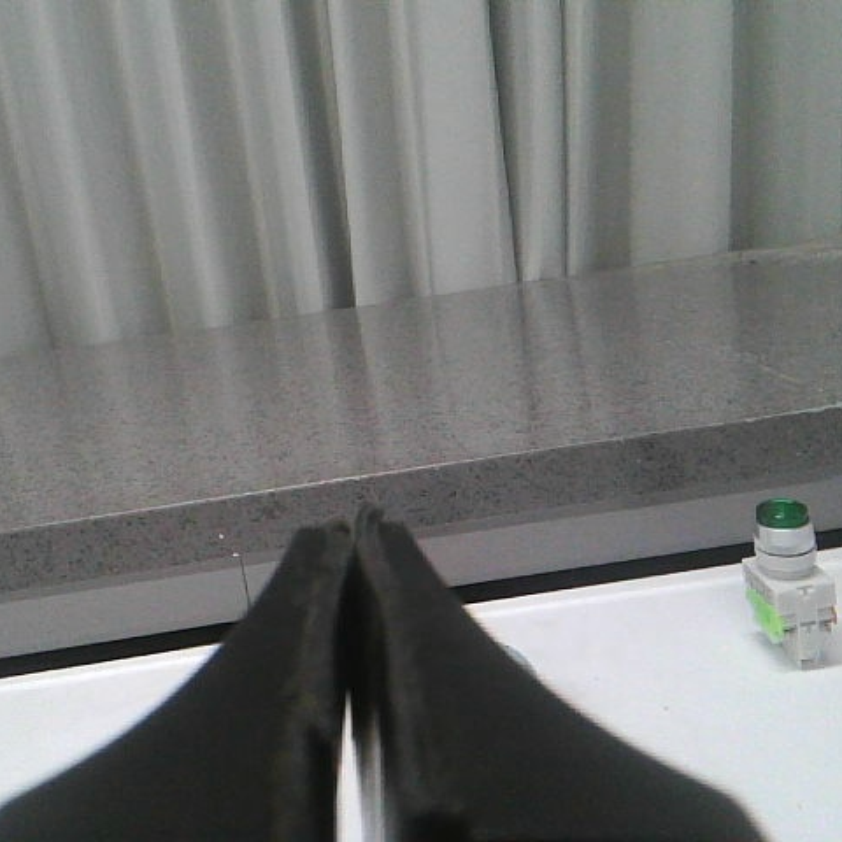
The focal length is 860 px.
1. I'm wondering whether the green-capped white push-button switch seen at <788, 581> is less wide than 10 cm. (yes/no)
Yes
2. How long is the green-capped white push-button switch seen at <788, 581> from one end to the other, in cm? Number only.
8.6
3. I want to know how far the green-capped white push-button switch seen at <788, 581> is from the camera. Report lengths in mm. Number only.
432
